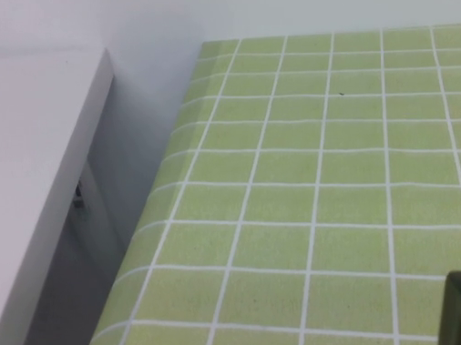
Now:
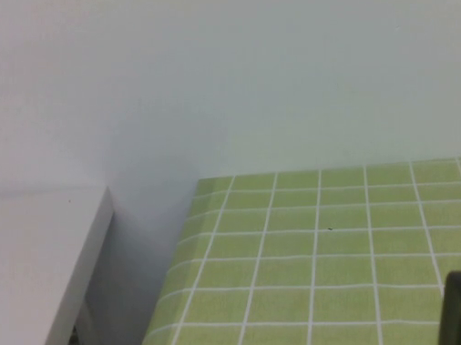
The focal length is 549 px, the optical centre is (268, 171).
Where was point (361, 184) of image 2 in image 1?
[376, 50]
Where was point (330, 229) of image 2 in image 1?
[341, 95]
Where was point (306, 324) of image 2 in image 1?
[313, 186]
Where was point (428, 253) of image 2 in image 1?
[444, 119]
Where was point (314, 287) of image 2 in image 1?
[322, 150]
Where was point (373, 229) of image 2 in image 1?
[386, 95]
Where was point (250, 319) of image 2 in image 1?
[255, 181]
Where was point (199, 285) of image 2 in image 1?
[203, 146]
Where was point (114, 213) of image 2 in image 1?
[114, 75]
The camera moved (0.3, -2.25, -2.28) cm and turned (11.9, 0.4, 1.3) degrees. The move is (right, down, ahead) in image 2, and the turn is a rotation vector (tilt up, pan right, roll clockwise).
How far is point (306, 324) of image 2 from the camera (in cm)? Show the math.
Match in image 1: (313, 186)
Lens distortion: small
With the camera's turn undone = (313, 186) rotated by (-11.9, -0.4, -1.3) degrees = (312, 301)
Shift in y = 301 − 324 = -23 px
Pixels from centre = 301 − 171 = 130 px
Depth = (focal length × move down − pixels from centre × move ahead) / shift = (549 × (-2.25) − 130 × (-2.28)) / (-23) = (-1235.25 − (-296.4)) / (-23) = -938.85 / (-23) = 40.8 cm
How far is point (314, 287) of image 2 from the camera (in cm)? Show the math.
Match in image 1: (322, 150)
Lens distortion: small
With the camera's turn undone = (322, 150) rotated by (-11.9, -0.4, -1.3) degrees = (320, 264)
Shift in y = 264 − 287 = -23 px
Pixels from centre = 264 − 171 = 93 px
Depth = (focal length × move down − pixels from centre × move ahead) / shift = (549 × (-2.25) − 93 × (-2.28)) / (-23) = (-1235.25 − (-212.04)) / (-23) = -1023.21 / (-23) = 44.5 cm
